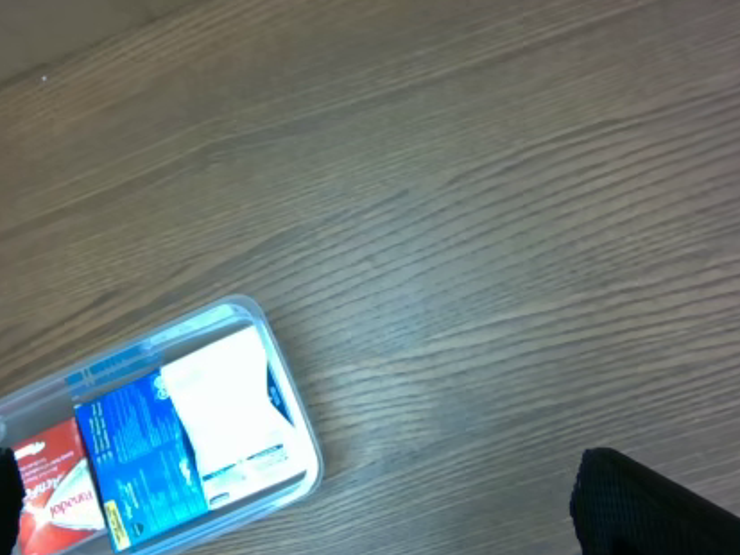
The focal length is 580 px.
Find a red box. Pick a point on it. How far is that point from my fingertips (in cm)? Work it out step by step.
Where the fingertips would meet: at (287, 481), depth: about 9.5 cm
Red box: at (61, 521), depth: about 43.4 cm
Ahead = object depth - fingertip depth = 43.4 - 9.5 = 33.9 cm
Right of the fingertips: about -17.0 cm
Down from the fingertips: about 15.6 cm
Straight-line distance = sqrt(ahead^2 + right^2 + down^2) = sqrt(33.9^2 + (-17.0)^2 + 15.6^2) = 41.0 cm
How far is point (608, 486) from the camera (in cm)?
8.4
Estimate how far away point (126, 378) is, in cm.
47.3
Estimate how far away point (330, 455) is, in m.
0.437
